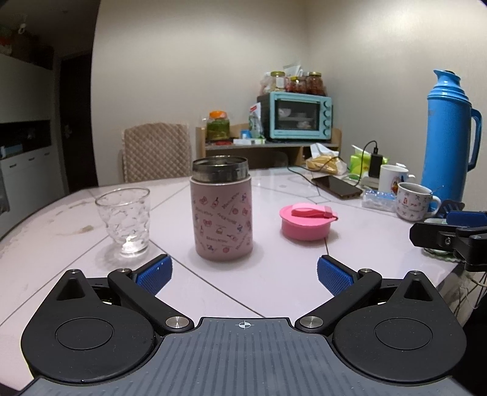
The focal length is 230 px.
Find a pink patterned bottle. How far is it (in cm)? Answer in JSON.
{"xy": [222, 213], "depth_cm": 28.0}
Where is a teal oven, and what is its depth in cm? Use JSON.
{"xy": [300, 117], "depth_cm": 135.5}
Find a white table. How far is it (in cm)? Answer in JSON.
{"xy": [268, 268], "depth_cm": 28.9}
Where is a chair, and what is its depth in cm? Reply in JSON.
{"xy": [156, 155], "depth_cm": 128.0}
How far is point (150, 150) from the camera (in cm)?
125.9
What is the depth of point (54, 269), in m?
0.249
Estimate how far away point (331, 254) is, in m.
0.312
